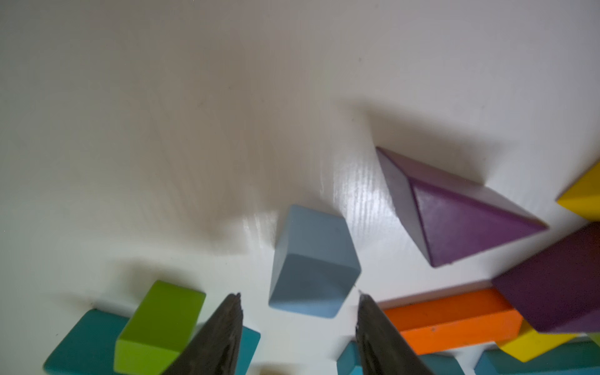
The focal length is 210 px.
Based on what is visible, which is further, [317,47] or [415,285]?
[415,285]

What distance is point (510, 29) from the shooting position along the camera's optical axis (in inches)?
2.76

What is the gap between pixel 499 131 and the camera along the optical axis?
0.086 meters

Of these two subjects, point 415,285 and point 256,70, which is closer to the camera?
point 256,70

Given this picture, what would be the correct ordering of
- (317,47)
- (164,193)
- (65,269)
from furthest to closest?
(65,269) > (164,193) > (317,47)

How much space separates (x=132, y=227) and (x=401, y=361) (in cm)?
12.5

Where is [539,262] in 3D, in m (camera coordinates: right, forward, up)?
(0.131, 0.114, -0.039)

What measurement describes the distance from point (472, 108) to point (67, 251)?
20.3 centimetres

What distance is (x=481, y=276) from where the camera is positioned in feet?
0.408

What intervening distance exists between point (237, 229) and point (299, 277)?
0.042 metres

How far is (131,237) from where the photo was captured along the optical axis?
10.8cm

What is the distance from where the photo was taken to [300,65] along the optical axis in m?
0.074

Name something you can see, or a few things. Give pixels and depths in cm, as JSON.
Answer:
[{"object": "pale blue cube", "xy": [311, 262], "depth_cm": 7.9}]

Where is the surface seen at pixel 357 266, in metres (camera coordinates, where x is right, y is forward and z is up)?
(0.023, 0.082, -0.029)

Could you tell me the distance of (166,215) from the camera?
4.00 inches

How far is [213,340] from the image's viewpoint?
0.223 feet

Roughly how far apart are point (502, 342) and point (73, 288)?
26.7cm

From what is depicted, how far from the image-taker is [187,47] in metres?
0.072
